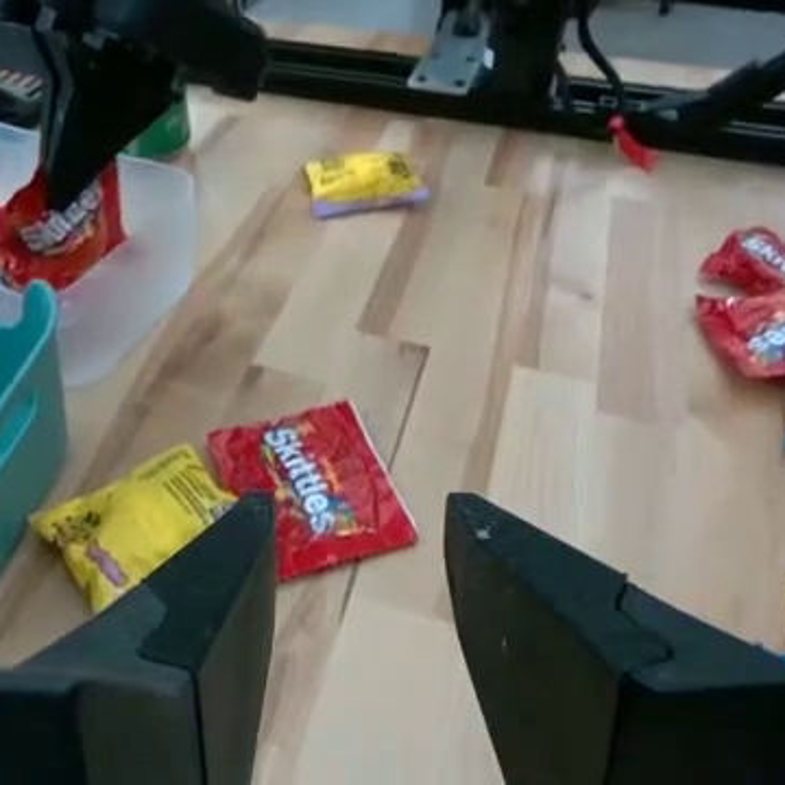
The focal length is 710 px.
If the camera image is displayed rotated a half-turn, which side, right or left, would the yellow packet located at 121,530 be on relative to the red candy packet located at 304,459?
right
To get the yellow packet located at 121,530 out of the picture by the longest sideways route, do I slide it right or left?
right
